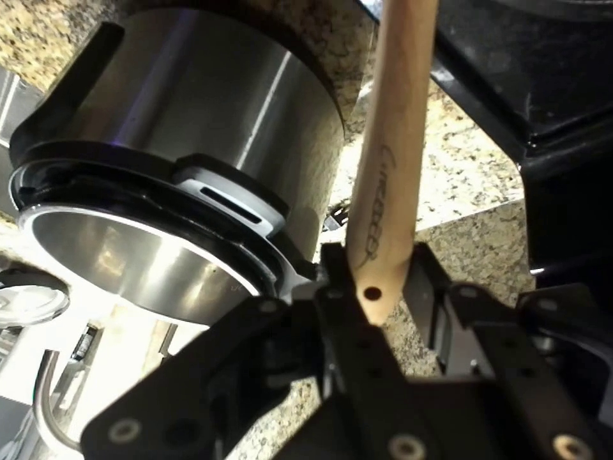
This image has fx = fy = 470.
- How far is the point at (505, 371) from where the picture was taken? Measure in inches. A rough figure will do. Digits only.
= 4
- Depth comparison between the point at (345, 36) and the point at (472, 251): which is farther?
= point at (472, 251)
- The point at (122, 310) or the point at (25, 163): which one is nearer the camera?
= point at (25, 163)
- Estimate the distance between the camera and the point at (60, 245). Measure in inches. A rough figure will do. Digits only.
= 15
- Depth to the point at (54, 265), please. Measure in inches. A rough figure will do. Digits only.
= 16
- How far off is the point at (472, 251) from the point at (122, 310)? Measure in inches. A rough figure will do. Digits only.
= 38
